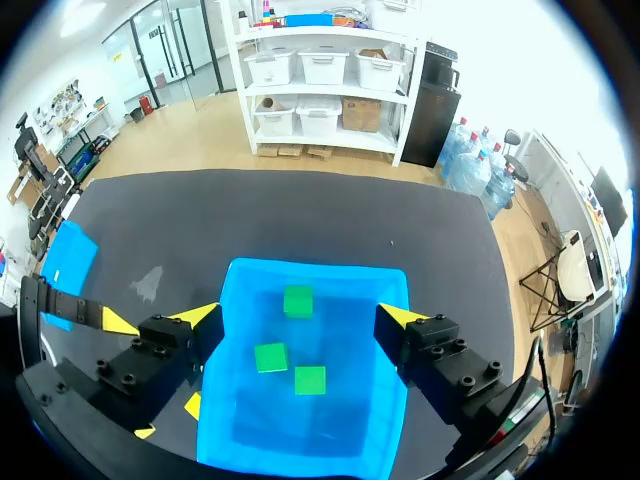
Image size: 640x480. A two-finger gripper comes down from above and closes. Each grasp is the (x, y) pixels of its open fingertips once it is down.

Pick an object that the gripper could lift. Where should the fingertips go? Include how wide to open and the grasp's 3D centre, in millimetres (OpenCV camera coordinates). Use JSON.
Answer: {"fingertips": [[310, 400], [311, 356]], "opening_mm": 50, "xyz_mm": [4, 149, 180]}

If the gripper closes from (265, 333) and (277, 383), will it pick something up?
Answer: Yes

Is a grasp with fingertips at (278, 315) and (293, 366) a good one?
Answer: No

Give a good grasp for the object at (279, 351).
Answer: [[274, 336], [276, 379]]

